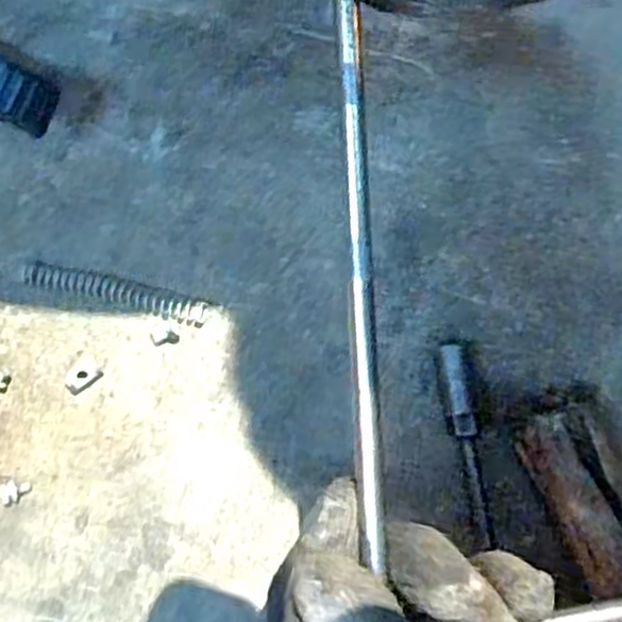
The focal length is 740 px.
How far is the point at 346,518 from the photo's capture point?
0.804 feet

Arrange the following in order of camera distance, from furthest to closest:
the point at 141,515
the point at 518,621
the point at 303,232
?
the point at 303,232 > the point at 141,515 > the point at 518,621

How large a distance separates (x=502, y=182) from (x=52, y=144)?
291 mm

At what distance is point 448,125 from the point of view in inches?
18.66

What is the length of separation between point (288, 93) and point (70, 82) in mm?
147

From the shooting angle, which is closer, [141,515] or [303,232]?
[141,515]

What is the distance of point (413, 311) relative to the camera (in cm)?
44.4

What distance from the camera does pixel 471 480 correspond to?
0.416m

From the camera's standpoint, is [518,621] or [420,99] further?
[420,99]

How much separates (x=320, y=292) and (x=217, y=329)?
65 millimetres

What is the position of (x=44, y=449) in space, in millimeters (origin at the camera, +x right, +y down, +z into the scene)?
(-150, 77, 419)

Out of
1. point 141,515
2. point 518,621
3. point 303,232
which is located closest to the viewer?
point 518,621

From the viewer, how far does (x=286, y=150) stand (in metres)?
0.469

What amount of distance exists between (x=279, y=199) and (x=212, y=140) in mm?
60

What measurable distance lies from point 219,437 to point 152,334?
0.071 meters

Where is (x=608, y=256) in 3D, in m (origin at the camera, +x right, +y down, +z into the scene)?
(0.179, -0.034, 0.452)

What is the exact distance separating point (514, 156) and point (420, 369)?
152 mm

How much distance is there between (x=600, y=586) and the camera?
1.266 ft

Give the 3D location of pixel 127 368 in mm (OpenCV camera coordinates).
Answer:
(-107, 33, 428)

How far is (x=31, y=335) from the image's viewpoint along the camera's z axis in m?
0.434

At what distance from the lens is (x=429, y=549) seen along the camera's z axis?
0.237 meters

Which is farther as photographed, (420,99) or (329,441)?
(420,99)

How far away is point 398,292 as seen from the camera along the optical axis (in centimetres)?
44.5
